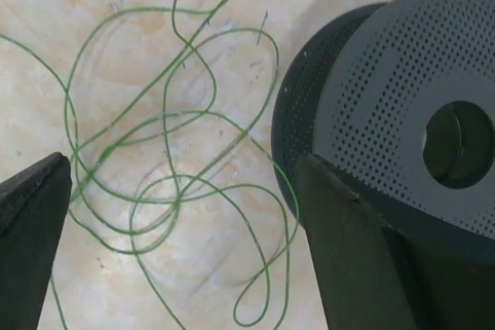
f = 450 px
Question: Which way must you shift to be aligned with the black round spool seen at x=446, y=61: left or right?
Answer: right

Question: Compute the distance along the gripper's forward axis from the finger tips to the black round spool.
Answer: 11 cm

